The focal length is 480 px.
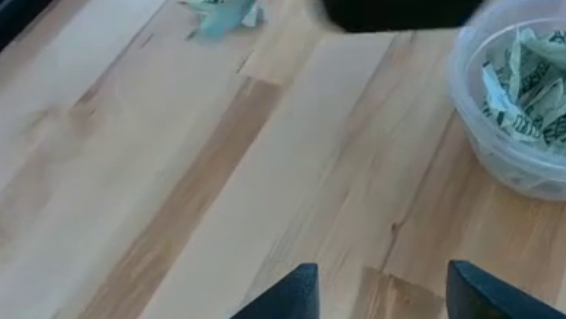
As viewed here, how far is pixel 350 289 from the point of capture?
215 mm

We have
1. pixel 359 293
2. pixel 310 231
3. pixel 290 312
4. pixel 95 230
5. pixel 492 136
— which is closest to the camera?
pixel 290 312

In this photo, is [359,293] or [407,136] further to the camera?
[407,136]

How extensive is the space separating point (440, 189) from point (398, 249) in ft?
0.129

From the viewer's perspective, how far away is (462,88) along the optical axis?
0.197 m

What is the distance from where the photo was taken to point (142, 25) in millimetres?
362

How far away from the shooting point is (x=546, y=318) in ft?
0.227

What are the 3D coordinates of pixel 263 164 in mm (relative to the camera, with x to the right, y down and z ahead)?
(-10, 3, 267)

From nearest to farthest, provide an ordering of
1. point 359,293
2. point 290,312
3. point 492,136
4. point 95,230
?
point 290,312, point 492,136, point 359,293, point 95,230

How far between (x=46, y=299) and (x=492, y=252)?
22.5 cm

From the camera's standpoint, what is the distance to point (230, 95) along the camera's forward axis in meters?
0.303

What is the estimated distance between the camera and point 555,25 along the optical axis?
222mm

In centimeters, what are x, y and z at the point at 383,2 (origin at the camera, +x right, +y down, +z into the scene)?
(3.0, -4.6, 14.2)

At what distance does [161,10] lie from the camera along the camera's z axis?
366mm

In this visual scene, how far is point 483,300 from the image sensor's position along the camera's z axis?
0.078 meters

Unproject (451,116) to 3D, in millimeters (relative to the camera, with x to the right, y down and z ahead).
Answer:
(93, -24, 255)

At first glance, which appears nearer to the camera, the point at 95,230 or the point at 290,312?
the point at 290,312

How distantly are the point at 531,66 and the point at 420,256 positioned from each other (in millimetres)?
102

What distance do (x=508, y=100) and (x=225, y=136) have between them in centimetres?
16.2

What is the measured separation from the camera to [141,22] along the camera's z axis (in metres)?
0.364

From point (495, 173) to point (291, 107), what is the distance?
0.409 feet

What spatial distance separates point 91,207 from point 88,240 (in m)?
0.021
